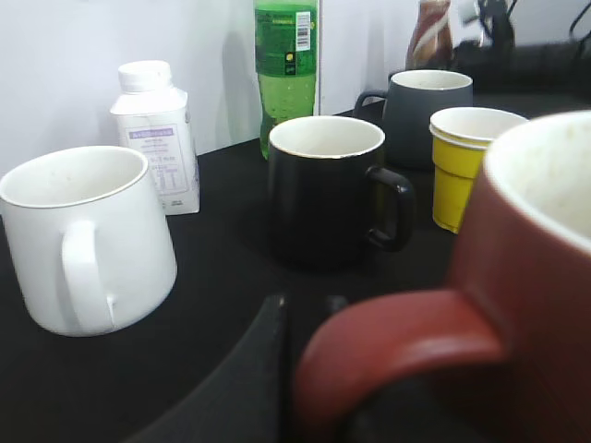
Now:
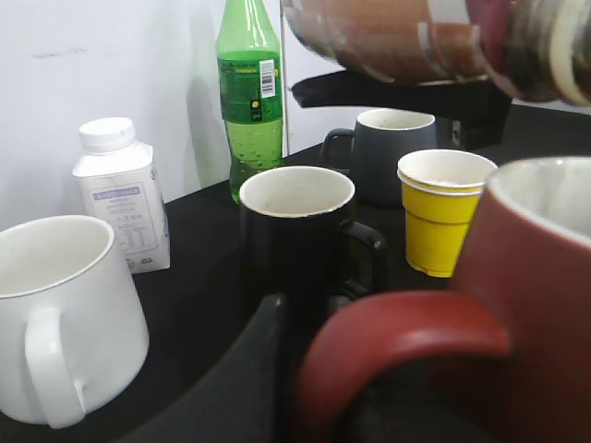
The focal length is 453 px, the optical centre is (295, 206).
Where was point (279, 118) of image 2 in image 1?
[312, 73]
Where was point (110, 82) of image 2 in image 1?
[149, 29]
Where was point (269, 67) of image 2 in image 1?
[305, 19]
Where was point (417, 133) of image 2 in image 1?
[453, 94]
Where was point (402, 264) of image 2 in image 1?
[427, 222]
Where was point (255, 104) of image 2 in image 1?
[289, 57]
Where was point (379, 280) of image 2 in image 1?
[404, 226]
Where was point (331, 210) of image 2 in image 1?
[359, 154]
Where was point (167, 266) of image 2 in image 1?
[196, 210]
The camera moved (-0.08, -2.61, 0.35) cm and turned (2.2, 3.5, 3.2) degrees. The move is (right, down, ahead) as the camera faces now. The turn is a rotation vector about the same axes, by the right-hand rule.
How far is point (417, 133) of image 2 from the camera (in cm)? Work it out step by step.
In image 1: (453, 94)
Lens distortion: small
Corrected for the turn = (453, 94) rotated by (-2.2, -3.5, -3.2) degrees = (416, 107)
Shift in y = 107 − 133 = -26 px
Pixels from centre = 107 − 206 = -99 px
Depth = (focal length × move down − pixels from centre × move ahead) ÷ shift = (453 × (-2.61) − (-99) × 0.35) ÷ (-26) = (-1182.33 − (-34.65)) ÷ (-26) = -1147.68 ÷ (-26) = 44.1 cm
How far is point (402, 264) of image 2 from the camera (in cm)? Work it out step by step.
In image 1: (427, 222)
Lens distortion: small
Corrected for the turn = (427, 222) rotated by (-2.2, -3.5, -3.2) degrees = (399, 233)
Shift in y = 233 − 264 = -31 px
Pixels from centre = 233 − 206 = 27 px
Depth = (focal length × move down − pixels from centre × move ahead) ÷ shift = (453 × (-2.61) − 27 × 0.35) ÷ (-31) = (-1182.33 − 9.45) ÷ (-31) = -1191.78 ÷ (-31) = 38.4 cm
